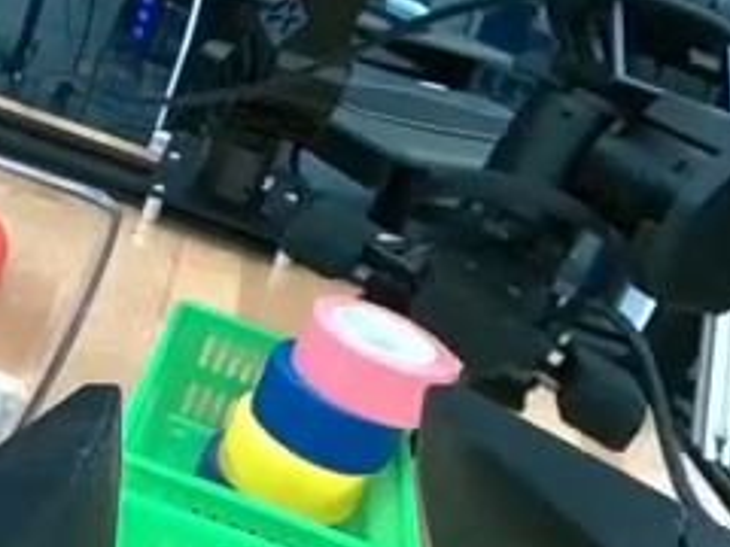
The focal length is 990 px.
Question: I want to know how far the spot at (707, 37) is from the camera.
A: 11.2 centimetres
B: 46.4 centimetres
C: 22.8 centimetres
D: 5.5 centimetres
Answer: B

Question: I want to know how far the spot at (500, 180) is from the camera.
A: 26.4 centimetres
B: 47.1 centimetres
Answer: B

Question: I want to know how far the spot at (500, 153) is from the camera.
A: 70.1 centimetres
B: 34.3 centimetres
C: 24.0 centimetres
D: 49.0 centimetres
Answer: D

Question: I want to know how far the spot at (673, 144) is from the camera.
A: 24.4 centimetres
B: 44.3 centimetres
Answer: B

